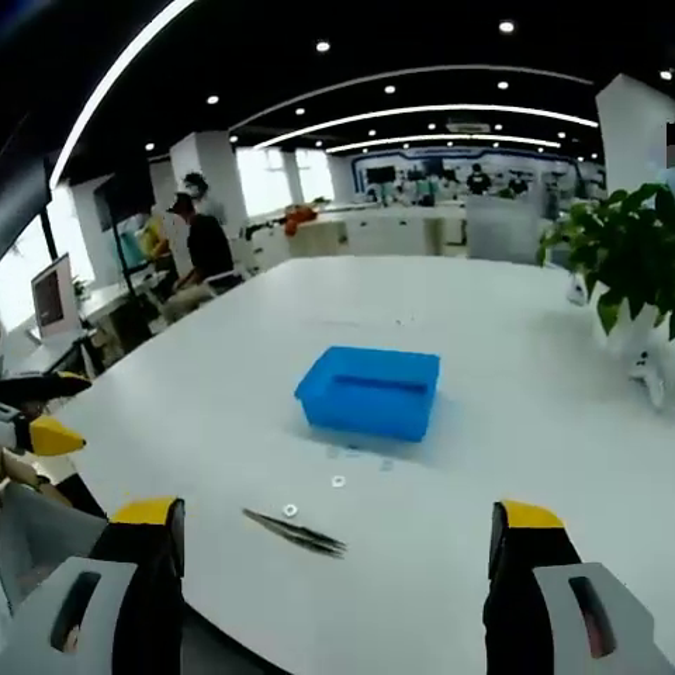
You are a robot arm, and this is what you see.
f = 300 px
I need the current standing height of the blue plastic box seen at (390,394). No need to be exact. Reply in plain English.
I'd say 2 in.
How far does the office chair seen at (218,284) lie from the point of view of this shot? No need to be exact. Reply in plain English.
Roughly 79 in from the viewpoint.
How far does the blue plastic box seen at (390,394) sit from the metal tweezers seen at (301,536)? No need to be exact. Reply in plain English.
It's about 9 in.
